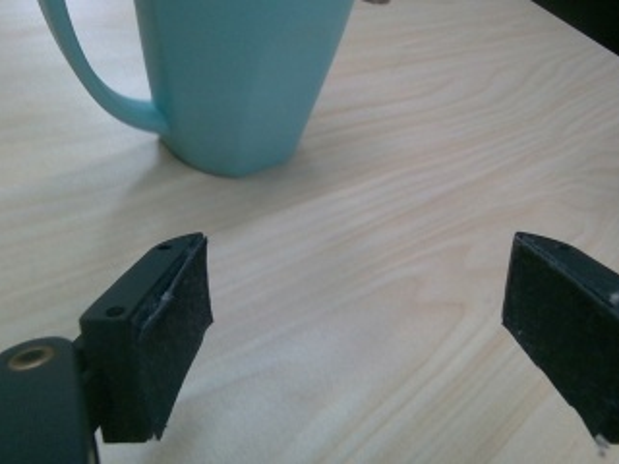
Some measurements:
More than 50 cm between the camera and the spot at (4, 33)? (Y/N)

N.

I'm trying to figure out if the spot at (616, 316) or the spot at (22, 53) is closer to the camera. Which?

The spot at (616, 316).

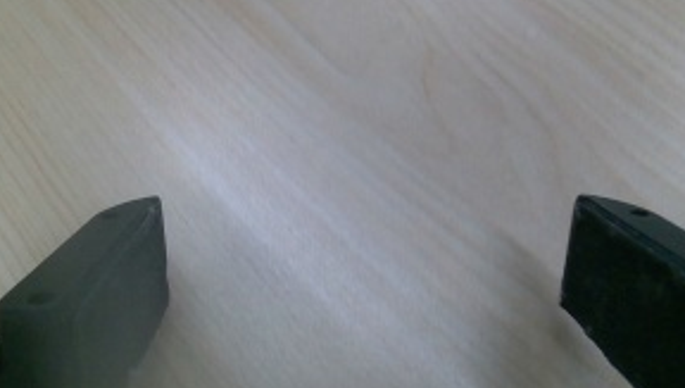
More than 9.2 cm between the camera and the spot at (538, 20)? (Y/N)

Y.

I'm trying to figure out if the spot at (505, 29) or the spot at (174, 213) is closer to the camera. Which?

The spot at (174, 213).

